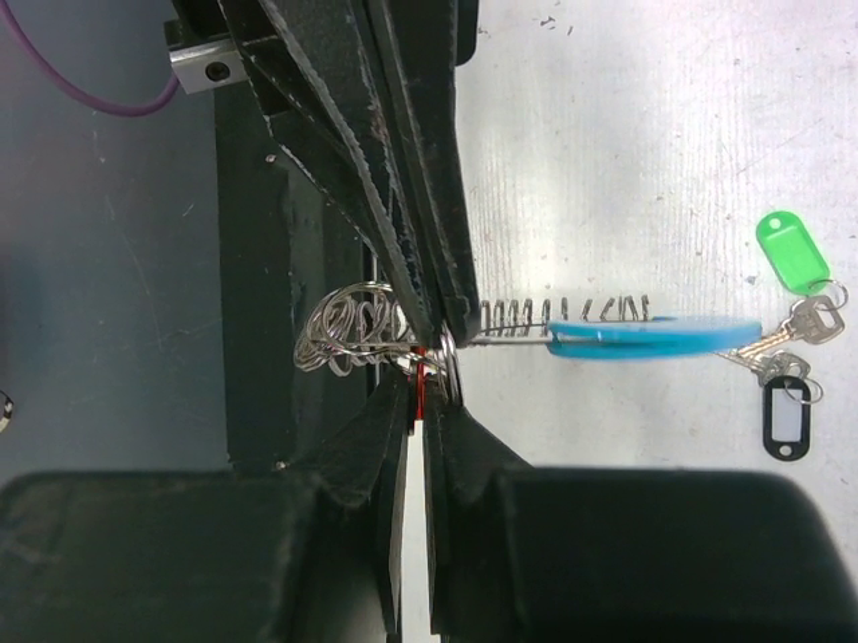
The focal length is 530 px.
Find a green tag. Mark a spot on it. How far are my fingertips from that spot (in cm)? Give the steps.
Where the fingertips would meet: pixel (415, 386), depth ≈ 14.9 cm
Green tag: pixel (784, 240), depth ≈ 28.9 cm
Ahead = object depth − fingertip depth = 28.9 − 14.9 = 14.0 cm
Right of the fingertips ≈ 20.2 cm
Down from the fingertips ≈ -6.3 cm
Straight-line distance = √(ahead² + right² + down²) = √(14.0² + 20.2² + (-6.3)²) = 25.4 cm
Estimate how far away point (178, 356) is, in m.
0.459
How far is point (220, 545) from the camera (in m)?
0.030
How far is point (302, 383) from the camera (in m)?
0.413
